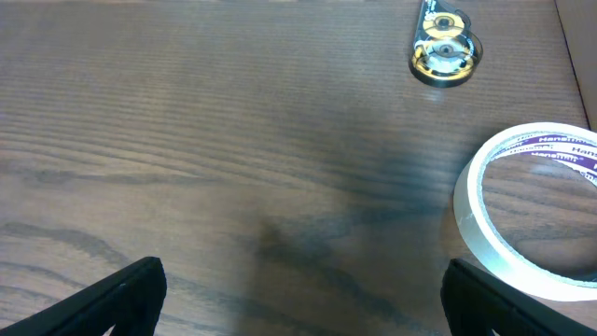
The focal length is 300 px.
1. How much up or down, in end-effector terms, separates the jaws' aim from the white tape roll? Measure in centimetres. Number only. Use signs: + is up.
1.1
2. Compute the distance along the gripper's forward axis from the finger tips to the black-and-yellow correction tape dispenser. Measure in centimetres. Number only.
15.9
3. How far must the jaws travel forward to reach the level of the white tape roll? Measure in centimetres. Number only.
8.6
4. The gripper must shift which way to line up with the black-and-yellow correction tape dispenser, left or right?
right
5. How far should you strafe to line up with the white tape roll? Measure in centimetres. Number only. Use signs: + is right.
14.7
